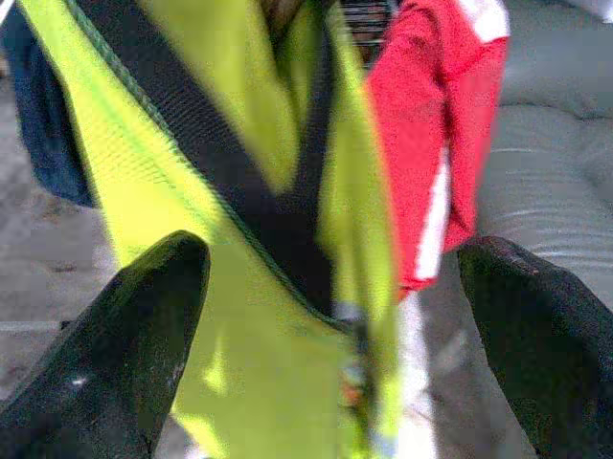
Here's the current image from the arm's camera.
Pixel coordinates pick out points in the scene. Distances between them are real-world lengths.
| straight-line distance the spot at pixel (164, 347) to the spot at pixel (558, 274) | 0.08 metres |
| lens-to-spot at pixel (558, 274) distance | 0.07 metres |
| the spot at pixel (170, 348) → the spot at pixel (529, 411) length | 0.07 metres |
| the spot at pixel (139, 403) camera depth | 0.07 metres |
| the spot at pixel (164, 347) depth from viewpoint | 0.07 metres |
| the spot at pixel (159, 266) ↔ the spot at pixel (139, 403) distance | 0.03 metres |
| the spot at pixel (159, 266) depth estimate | 0.08 metres |
